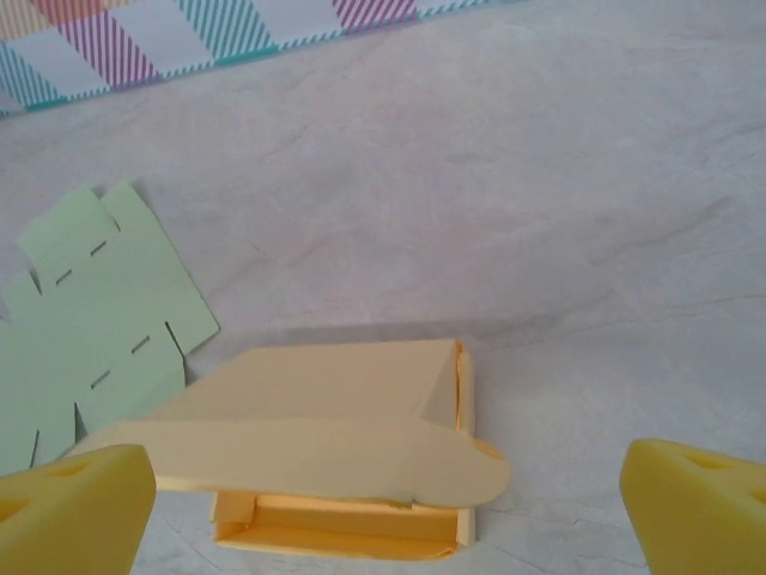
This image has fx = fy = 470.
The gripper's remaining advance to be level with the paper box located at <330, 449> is 0.062 metres.
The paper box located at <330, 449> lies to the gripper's left.
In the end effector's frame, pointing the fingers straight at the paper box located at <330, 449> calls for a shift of 0.019 metres to the left and 0.058 metres down.
